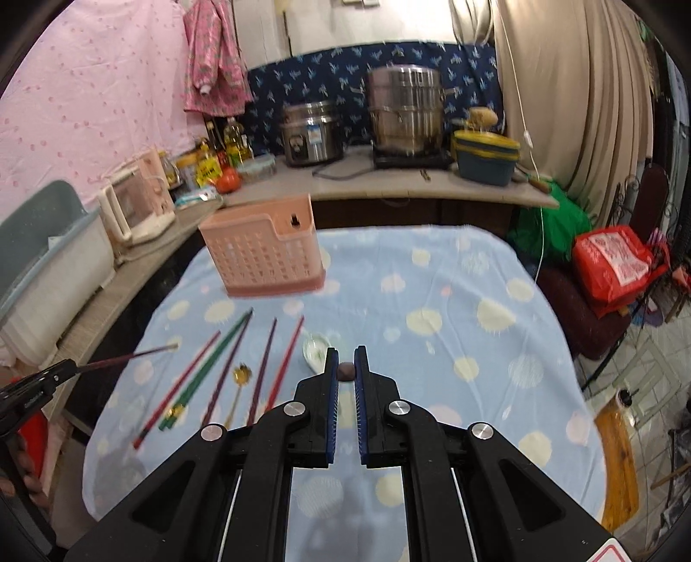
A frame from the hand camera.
Q: Nearer to camera: the spot at (274,506), or the spot at (414,304)? Reply in plain English.
A: Of the spot at (274,506) and the spot at (414,304), nearest the camera position is the spot at (274,506).
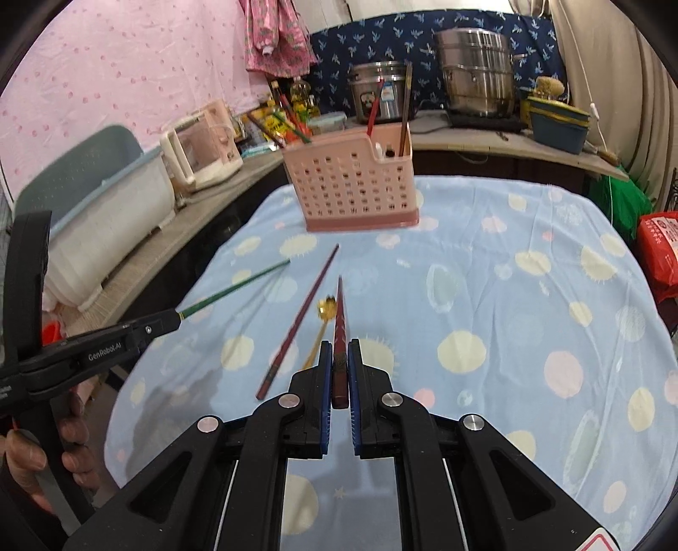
Q: Nearer to camera: the spot at (144,147), or the spot at (332,447)? Reply in plain English.
A: Of the spot at (144,147) and the spot at (332,447), nearest the camera position is the spot at (332,447).
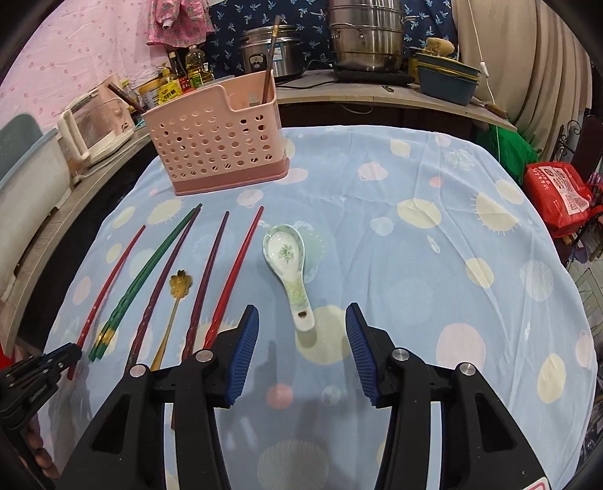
Q: Nearer to camera: the spot at (216,174), or the spot at (256,439)? Reply in plain English.
A: Of the spot at (216,174) and the spot at (256,439), nearest the camera position is the spot at (256,439).
